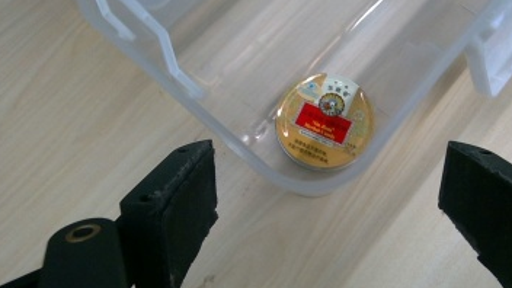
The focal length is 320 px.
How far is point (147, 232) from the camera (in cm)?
6.6
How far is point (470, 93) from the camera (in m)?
0.250
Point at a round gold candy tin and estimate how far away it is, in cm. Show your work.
Position in the image: (325, 112)
Opposite edges: (290, 156), (359, 87)
Apparent size = sqrt((359 - 290)**2 + (156 - 87)**2) = 98 px
True size ~ 7.0 cm
Depth = focal length * true size / apparent size = 320 * 7.0 / 98 = 22.9 cm
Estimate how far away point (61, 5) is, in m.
0.289
